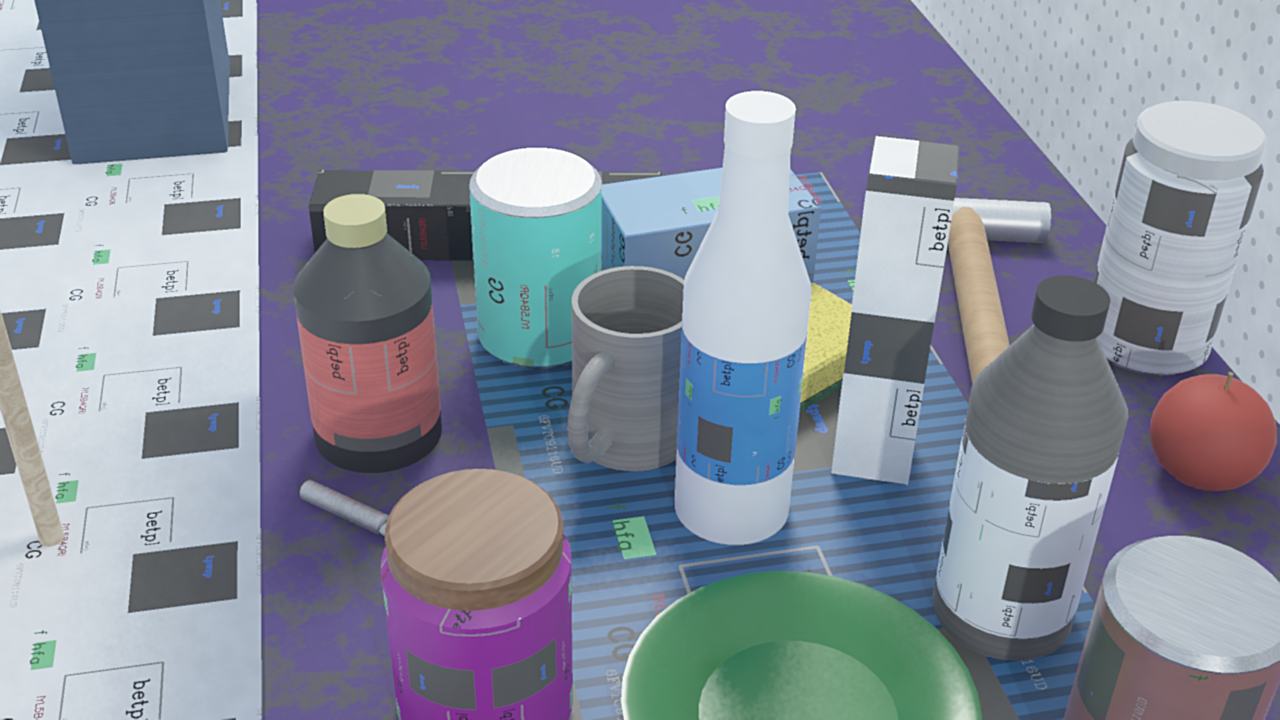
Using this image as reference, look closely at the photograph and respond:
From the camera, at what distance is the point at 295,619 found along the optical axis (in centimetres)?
71.9

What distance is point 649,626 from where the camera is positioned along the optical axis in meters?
0.698

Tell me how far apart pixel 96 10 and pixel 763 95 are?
194.6cm

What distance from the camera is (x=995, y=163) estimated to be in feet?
3.588

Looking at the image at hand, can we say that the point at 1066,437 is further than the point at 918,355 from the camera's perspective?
No

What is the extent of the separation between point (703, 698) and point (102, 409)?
4.860 feet

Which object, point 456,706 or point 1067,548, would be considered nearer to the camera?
point 456,706

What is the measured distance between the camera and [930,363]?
2.934 ft

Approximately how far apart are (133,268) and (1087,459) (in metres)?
1.864

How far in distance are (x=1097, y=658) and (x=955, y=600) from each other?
10.9 centimetres

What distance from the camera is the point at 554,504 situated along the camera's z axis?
62.0 centimetres

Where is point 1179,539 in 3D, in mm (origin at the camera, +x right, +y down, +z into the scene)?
(220, 73, 614)

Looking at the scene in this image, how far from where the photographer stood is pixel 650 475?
808 mm

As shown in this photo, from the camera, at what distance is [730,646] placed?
70.2cm

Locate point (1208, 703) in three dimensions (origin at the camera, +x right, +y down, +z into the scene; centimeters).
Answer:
(21.6, 13.1, 57.2)

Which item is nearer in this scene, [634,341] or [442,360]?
[634,341]

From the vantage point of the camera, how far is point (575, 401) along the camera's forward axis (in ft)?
2.465

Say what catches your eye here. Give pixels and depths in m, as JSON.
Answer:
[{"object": "jar", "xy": [1176, 233], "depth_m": 0.827}, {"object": "bottle", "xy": [744, 338], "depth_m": 0.689}]
